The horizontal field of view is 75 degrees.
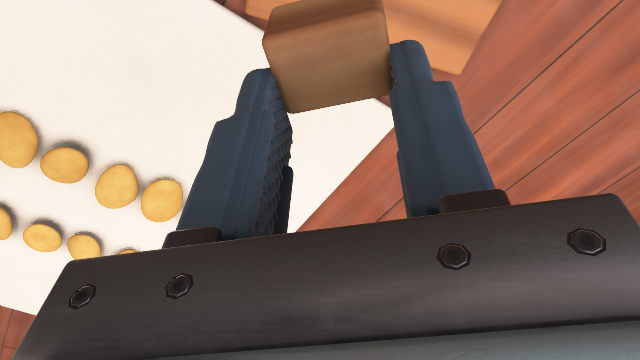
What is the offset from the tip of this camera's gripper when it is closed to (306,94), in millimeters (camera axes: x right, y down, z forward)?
(-11, 3, -6)

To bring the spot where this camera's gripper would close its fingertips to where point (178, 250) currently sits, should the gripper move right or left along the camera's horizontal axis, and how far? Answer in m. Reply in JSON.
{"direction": "left", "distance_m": 0.031}

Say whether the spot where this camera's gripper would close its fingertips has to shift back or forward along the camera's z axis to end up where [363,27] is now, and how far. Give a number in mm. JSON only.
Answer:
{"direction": "back", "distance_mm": 22}

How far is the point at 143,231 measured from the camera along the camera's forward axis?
596 millimetres

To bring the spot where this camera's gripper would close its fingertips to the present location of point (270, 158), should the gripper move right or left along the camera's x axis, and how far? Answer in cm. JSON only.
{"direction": "left", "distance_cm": 2.1}

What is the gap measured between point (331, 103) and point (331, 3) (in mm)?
33

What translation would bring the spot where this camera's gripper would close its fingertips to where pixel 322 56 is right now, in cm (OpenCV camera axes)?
(-0.5, -0.8, -1.5)

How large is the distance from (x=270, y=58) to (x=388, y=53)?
3.8 centimetres

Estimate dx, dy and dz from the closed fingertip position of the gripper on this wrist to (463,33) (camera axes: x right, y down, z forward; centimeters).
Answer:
(12.7, -10.4, 24.0)

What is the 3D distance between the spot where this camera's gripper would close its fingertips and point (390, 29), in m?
0.269

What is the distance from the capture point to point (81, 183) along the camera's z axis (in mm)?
536

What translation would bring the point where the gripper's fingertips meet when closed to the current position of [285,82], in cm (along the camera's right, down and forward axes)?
(-1.8, -0.1, -0.9)

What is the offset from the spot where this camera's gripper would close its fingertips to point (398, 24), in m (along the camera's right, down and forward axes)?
(0.066, -0.111, 0.236)

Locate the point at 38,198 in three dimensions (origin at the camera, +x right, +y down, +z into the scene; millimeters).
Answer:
(-373, 25, 557)

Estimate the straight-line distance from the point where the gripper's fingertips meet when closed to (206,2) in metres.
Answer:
0.284

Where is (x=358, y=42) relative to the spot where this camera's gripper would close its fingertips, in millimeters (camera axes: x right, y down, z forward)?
(6, -11, -19)

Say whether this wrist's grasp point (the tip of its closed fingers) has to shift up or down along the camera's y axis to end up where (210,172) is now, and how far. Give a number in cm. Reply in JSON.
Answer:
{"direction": "down", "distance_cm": 3.0}

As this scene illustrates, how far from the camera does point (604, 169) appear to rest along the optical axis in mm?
508

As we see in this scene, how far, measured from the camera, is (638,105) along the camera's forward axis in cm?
44.8

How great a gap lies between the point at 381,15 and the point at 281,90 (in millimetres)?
41
